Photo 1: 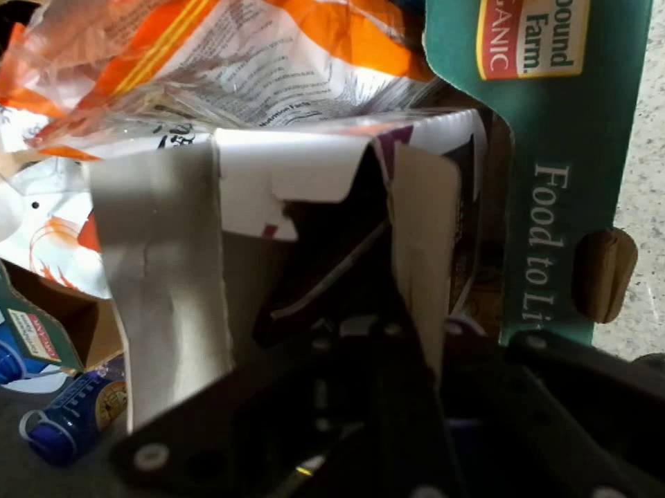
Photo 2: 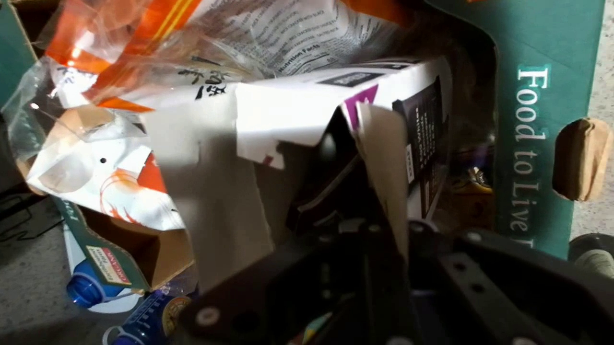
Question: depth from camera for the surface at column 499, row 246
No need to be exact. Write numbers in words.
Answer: eleven centimetres

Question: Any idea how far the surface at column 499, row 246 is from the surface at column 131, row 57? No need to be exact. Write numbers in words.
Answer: twenty-eight centimetres

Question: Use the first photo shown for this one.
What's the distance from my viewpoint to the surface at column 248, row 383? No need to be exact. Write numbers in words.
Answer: ten centimetres

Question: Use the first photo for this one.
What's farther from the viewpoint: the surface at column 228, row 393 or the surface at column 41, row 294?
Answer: the surface at column 41, row 294

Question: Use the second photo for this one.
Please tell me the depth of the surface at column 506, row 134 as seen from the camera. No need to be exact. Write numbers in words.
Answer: twenty-six centimetres

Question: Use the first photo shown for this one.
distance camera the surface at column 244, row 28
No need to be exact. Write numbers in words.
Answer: twenty-seven centimetres

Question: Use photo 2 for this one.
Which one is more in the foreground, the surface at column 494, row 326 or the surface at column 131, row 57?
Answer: the surface at column 494, row 326

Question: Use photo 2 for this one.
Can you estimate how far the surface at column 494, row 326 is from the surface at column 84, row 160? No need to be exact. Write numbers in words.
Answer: forty-nine centimetres

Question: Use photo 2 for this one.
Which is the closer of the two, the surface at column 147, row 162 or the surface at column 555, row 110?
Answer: the surface at column 555, row 110

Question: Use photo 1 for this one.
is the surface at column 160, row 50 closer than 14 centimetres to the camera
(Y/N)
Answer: N

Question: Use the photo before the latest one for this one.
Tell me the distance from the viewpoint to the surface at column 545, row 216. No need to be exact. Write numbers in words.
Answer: thirty-one centimetres

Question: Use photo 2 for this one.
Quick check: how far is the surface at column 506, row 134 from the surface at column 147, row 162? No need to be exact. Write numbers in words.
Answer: thirty-five centimetres

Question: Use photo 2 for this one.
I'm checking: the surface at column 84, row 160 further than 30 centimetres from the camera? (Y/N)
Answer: Y

